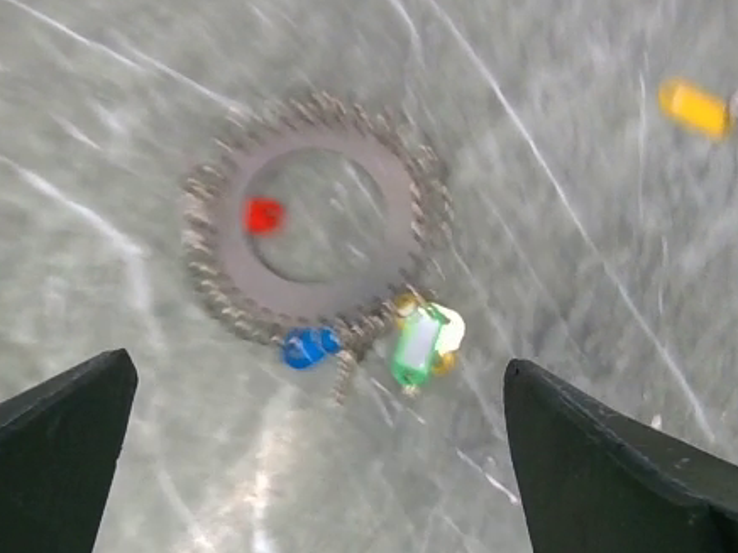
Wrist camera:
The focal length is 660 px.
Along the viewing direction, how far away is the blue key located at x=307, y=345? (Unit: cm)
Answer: 38.8 cm
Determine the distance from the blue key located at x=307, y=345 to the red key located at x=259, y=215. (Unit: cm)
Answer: 8.6 cm
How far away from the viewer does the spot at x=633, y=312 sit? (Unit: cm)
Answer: 39.4 cm
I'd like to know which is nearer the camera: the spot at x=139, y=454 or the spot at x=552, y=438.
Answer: the spot at x=552, y=438
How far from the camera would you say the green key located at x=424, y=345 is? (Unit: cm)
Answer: 39.1 cm
